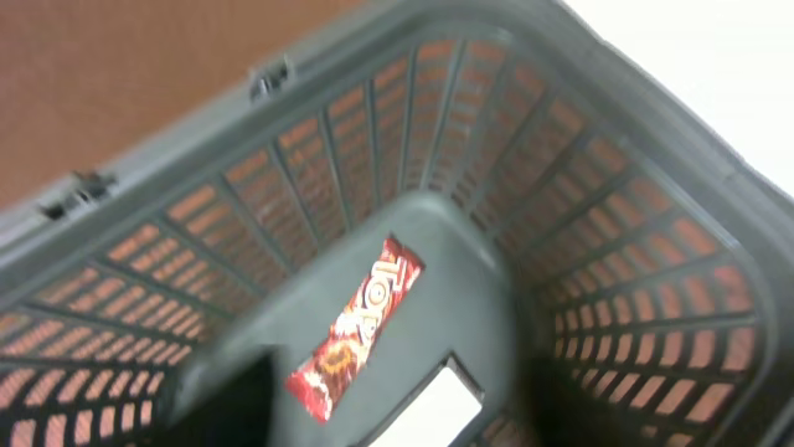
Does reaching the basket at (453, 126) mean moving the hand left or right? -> right
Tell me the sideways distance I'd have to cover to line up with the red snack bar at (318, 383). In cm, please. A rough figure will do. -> 8 centimeters to the left
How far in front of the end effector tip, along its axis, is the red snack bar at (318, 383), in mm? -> about 208 millimeters
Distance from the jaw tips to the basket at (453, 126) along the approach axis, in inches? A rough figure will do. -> about 11 inches
